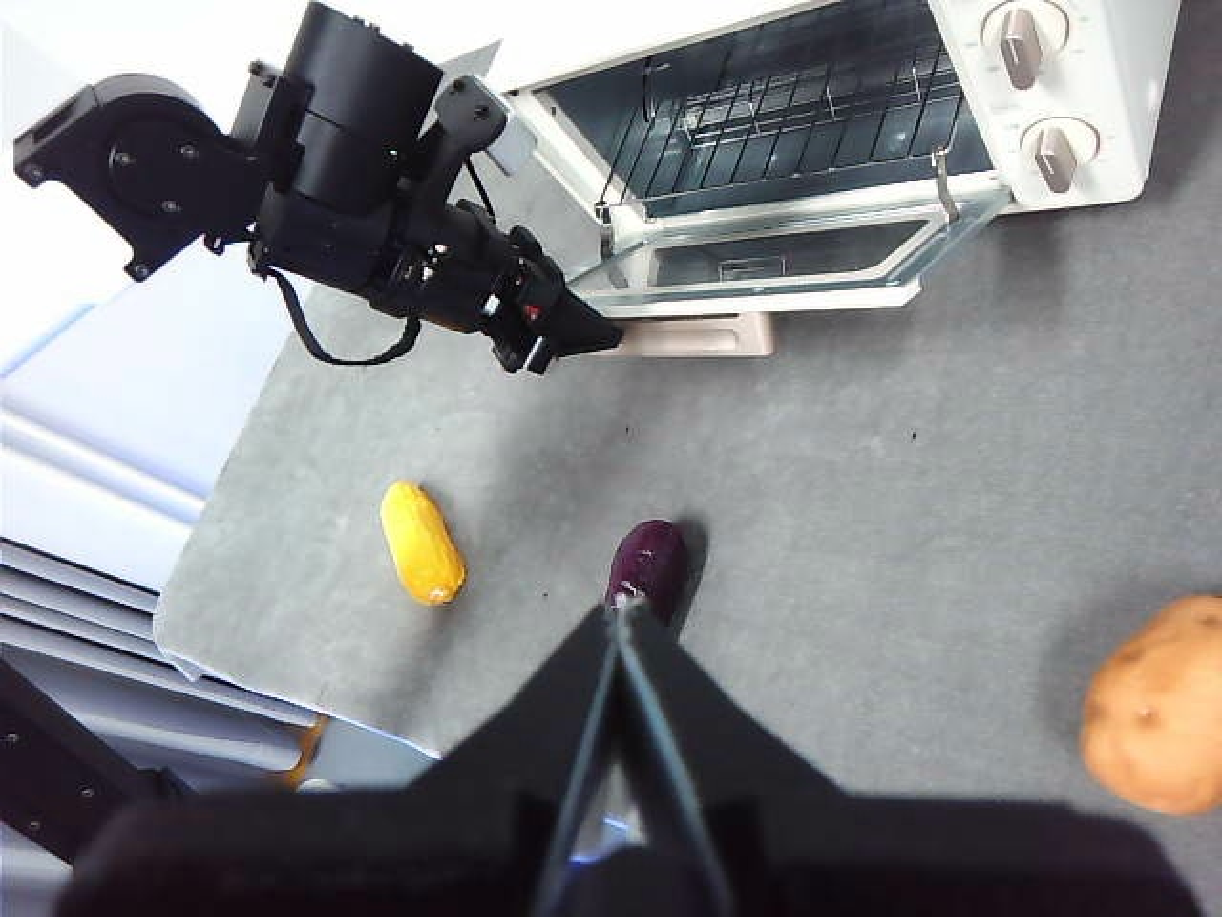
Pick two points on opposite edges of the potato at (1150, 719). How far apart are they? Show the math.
True size ≈ 7.4 cm
Endpoints: (1150, 621), (1150, 809)
Size in the image = 809 − 621 = 188 px
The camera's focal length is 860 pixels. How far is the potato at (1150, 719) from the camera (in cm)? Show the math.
Depth = focal length × true size ÷ size in the image = 860 × 7.4 ÷ 188 = 33.9 cm
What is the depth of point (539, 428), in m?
0.70
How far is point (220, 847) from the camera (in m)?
0.05
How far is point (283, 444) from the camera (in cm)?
91.9
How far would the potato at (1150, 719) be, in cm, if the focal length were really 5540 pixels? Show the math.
Depth = focal length × true size ÷ size in the image = 5540 × 7.4 ÷ 188 = 218.1 cm
